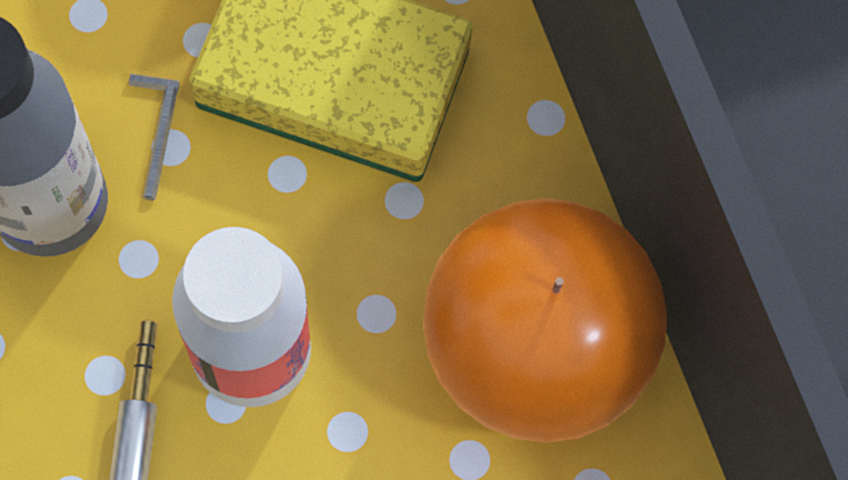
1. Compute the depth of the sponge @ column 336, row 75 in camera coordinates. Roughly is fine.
64 centimetres.
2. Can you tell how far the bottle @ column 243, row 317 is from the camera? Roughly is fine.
54 centimetres.
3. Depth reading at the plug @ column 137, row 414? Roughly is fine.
61 centimetres.
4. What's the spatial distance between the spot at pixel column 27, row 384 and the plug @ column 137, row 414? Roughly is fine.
4 centimetres.
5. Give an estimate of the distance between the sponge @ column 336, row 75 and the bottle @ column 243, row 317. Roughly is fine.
13 centimetres.
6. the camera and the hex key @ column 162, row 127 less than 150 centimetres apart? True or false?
True.
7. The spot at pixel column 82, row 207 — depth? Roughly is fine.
62 centimetres.
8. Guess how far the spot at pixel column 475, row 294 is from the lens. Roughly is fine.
57 centimetres.
